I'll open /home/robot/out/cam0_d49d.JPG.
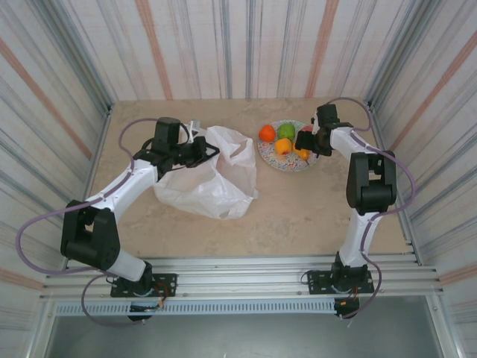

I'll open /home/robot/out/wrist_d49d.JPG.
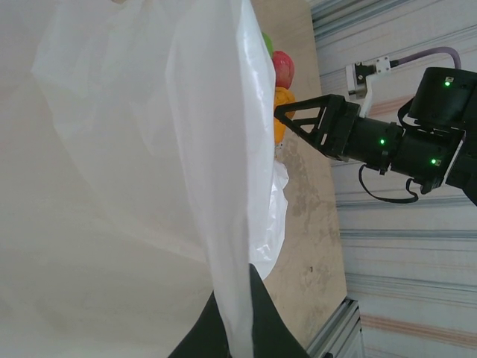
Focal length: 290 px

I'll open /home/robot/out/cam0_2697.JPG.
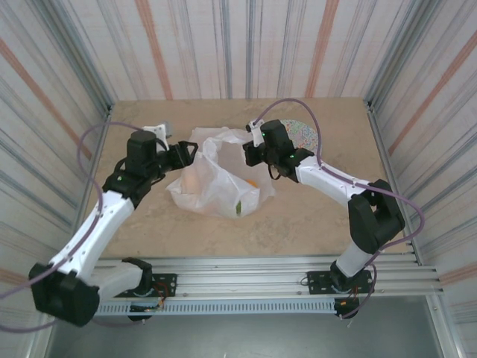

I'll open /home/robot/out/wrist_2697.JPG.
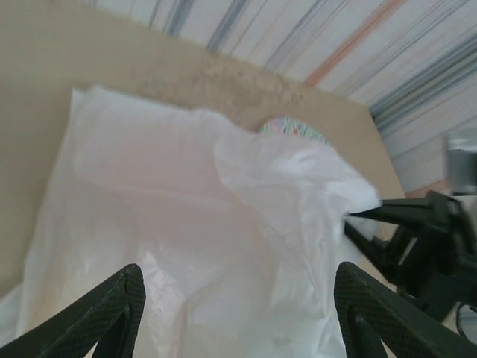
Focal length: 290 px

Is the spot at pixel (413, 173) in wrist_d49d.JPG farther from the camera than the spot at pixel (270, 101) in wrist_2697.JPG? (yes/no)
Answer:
No.
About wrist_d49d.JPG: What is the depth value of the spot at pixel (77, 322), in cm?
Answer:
22.6 centimetres.
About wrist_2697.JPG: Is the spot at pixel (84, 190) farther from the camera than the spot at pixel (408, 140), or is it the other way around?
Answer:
The spot at pixel (408, 140).
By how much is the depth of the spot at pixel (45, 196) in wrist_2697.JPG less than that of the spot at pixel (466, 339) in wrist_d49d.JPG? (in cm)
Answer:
32.0 centimetres.
